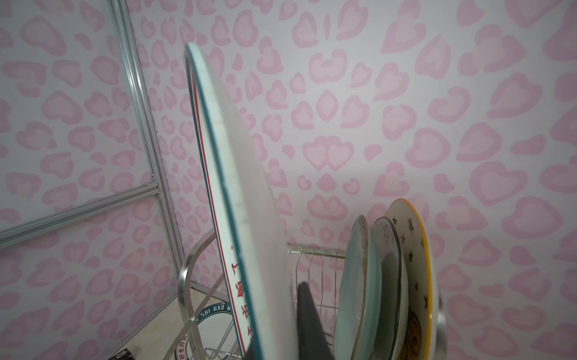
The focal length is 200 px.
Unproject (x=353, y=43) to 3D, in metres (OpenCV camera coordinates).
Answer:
(0.131, -0.253, 0.396)

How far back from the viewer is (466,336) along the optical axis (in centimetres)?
43.9

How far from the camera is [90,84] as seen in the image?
0.554m

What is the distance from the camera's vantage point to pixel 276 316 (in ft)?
0.200

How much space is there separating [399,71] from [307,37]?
0.646ft

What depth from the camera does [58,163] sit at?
0.511m

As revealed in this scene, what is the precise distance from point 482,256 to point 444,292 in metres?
0.106

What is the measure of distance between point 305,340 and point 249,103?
1.735 ft

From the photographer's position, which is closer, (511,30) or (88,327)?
(511,30)

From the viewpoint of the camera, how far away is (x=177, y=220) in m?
0.775

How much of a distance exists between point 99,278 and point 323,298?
0.667 metres

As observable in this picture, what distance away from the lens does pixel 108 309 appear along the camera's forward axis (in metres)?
0.624

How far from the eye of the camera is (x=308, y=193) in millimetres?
517

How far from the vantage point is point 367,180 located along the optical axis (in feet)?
1.467

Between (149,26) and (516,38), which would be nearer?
(516,38)

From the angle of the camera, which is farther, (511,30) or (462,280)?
(462,280)

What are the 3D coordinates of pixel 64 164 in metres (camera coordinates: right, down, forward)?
(-0.575, -0.040, 0.519)

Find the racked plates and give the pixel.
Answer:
[362,280]
